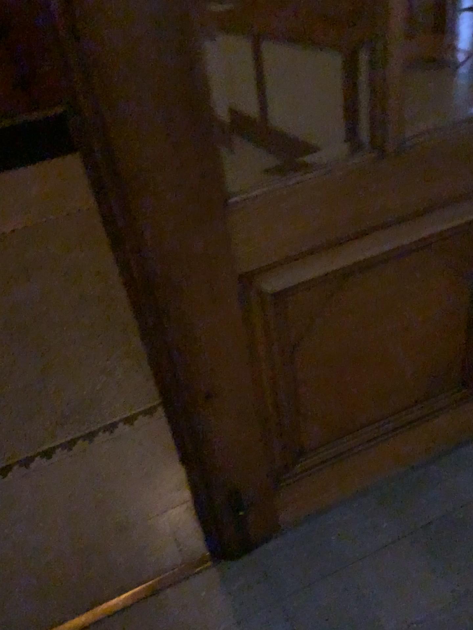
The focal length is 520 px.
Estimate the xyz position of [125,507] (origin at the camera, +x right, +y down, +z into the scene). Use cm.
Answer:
(-36, 65, 170)

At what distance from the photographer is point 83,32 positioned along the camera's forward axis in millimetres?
722

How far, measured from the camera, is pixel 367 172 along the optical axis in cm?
103

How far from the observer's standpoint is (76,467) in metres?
1.87

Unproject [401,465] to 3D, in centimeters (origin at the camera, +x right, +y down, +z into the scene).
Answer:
(52, 49, 163)

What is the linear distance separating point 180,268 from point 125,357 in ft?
4.87

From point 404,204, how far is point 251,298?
385mm

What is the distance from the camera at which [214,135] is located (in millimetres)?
882

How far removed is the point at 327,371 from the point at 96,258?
2278 millimetres

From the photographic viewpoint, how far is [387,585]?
4.52 ft

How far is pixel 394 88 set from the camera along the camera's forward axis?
3.42 feet

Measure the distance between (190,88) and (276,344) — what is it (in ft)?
1.89

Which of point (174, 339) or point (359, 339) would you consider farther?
point (359, 339)

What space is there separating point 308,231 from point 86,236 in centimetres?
276

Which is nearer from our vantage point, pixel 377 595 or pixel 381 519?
pixel 377 595

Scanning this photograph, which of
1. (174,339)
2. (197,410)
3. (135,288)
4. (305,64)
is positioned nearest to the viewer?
(135,288)

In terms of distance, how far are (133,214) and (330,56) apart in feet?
8.94

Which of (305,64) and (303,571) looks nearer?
(303,571)

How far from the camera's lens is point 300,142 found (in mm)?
3752

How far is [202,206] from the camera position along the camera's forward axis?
93 centimetres

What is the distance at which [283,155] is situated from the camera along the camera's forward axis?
4047 mm

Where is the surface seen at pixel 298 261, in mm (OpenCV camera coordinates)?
(130, -98, 1080)

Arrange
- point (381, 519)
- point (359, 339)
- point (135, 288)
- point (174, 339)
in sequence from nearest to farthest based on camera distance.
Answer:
point (135, 288) < point (174, 339) < point (359, 339) < point (381, 519)
